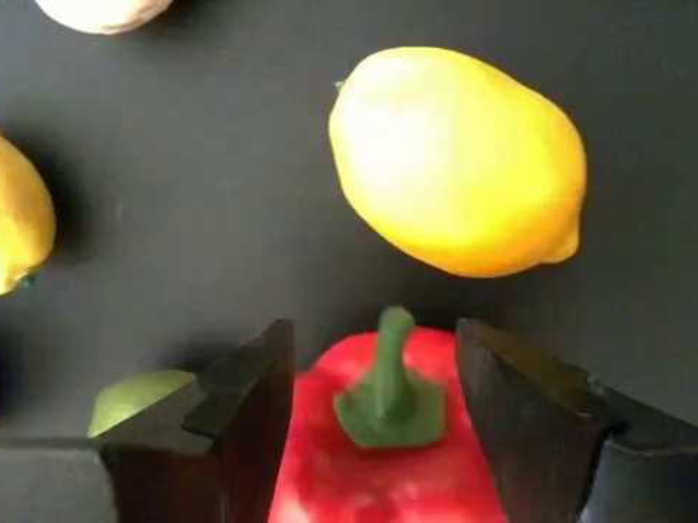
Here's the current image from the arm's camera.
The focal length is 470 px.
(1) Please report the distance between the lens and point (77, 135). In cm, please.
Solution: 15.4 cm
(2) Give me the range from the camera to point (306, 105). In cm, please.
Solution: 14.3 cm
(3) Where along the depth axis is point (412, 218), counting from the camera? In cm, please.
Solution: 10.6 cm
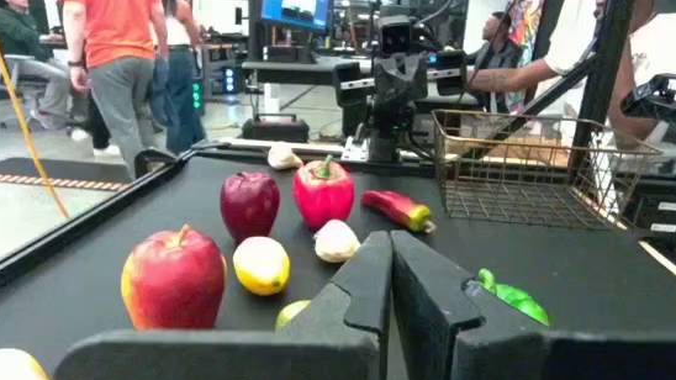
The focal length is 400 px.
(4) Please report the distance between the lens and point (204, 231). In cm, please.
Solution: 46.8 cm
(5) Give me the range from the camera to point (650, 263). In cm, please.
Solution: 44.6 cm
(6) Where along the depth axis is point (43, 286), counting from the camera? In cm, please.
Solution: 36.6 cm
